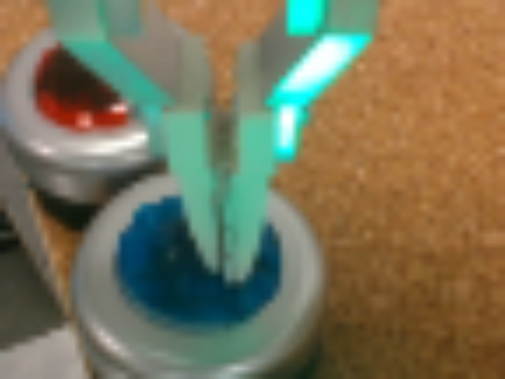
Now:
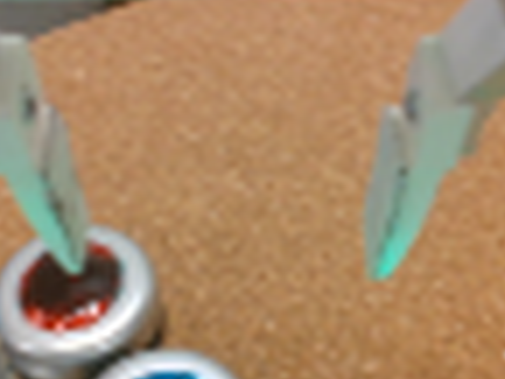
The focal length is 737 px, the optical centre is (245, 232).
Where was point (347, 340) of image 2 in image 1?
[462, 199]
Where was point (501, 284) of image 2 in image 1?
out of view
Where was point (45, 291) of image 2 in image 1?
[67, 81]
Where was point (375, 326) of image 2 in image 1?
[504, 185]
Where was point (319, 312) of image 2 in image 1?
[427, 161]
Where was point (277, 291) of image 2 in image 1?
[374, 131]
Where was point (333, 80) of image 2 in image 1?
out of view
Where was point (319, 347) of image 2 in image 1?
[422, 204]
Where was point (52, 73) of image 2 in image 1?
out of view
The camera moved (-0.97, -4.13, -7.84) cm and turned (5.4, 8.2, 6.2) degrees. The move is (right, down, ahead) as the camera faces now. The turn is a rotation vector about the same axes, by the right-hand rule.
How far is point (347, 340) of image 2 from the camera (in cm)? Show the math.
Match in image 1: (462, 199)
Lens distortion: small
Corrected for the turn = (462, 199) rotated by (-5.4, -8.2, -6.2) degrees = (350, 252)
Parallax in y = 252 - 340 = -88 px
Pixels from centre = 252 - 232 = 20 px
Depth = (focal length * move down - pixels from centre * move ahead) / parallax = (737 * (-4.13) - 20 * (-7.84)) / (-88) = (-3043.81 - (-156.8)) / (-88) = -2887.01 / (-88) = 32.8 cm
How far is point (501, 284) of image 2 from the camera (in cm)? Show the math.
Match in image 1: out of view, so can't triangulate
Depth ~ 34.6 cm
